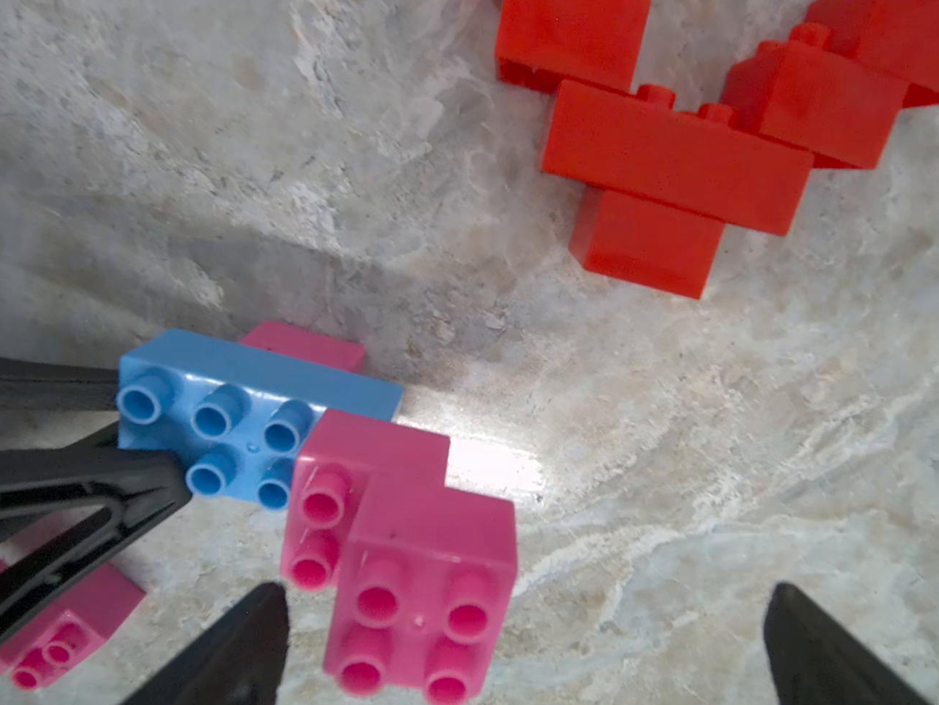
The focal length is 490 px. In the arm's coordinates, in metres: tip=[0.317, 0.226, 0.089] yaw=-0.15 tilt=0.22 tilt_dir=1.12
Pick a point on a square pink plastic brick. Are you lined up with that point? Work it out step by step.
Square pink plastic brick: at (428, 577)
Spot straight below the gripper: (525, 429)
Offset right in the image ≈ -0.020 m
Offset up in the image ≈ 0.011 m, ignoring height (the point only appears below the landing spot because of the viewpoint)
Image right, in the arm's axes = (cos(yaw), sin(yaw)) = (cos(-0.15), sin(-0.15)) = (0.989, -0.149)
Image up, in the arm's axes = (-sin(yaw), cos(yaw)) = (0.149, 0.989)
Move = offset right * image right + offset up * image up = -0.020 * (0.989, -0.149) + 0.011 * (0.149, 0.989) = (-0.018, 0.014) m
Goal = tip + move = (0.317, 0.226) + (-0.018, 0.014) = (0.299, 0.240) m
Distance to move = sqrt((-0.018)^2 + 0.014^2) = 0.023 m
Lined up (within 0.02 m)? 0.023 >= 0.02, so no
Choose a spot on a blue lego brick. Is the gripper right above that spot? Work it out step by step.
Blue lego brick: at (220, 401)
Spot straight below the gripper: (525, 429)
Offset right in the image ≈ -0.073 m
Offset up in the image ≈ 0.029 m
Image right, in the arm's axes = (cos(yaw), sin(yaw)) = (cos(-0.15), sin(-0.15)) = (0.989, -0.149)
Image up, in the arm's axes = (-sin(yaw), cos(yaw)) = (0.149, 0.989)
Move = offset right * image right + offset up * image up = -0.073 * (0.989, -0.149) + 0.029 * (0.149, 0.989) = (-0.068, 0.040) m
Goal = tip + move = (0.317, 0.226) + (-0.068, 0.040) = (0.249, 0.266) m
Distance to move = sqrt((-0.068)^2 + 0.040^2) = 0.079 m
Lined up (within 0.02 m)? 0.079 >= 0.02, so no
